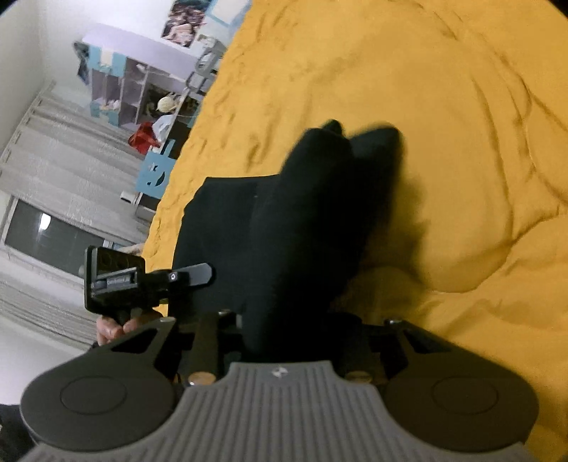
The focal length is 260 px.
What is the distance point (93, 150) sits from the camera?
2.265 meters

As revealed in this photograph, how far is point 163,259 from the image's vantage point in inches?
27.72

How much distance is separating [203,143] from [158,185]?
1.359 m

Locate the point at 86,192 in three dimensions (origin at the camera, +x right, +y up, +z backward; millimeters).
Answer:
(-2051, 507, -2241)

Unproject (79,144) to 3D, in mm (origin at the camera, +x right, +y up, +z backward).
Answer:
(-2208, 1042, -2163)

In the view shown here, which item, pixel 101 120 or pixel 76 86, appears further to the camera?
pixel 101 120

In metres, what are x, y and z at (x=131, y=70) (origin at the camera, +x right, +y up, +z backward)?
(-1.273, 1.442, -1.665)

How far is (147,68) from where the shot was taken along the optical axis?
167.0 cm

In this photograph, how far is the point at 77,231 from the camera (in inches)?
87.70

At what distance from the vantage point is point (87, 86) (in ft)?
6.048

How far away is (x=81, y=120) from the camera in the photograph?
2146 mm

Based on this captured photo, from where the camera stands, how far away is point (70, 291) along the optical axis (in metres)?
2.070

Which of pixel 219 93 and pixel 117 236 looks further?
pixel 117 236

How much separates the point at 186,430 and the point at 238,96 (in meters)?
0.795

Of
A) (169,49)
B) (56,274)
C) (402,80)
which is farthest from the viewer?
(56,274)

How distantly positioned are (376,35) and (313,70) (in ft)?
0.387

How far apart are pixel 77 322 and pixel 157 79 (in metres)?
2.505

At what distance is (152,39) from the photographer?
4.935 ft

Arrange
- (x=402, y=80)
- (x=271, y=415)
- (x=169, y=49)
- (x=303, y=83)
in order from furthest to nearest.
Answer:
(x=169, y=49) → (x=303, y=83) → (x=402, y=80) → (x=271, y=415)

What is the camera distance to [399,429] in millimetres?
42

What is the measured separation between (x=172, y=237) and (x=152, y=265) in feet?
0.663

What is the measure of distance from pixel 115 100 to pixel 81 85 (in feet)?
1.609

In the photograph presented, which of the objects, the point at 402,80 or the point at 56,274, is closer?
the point at 402,80
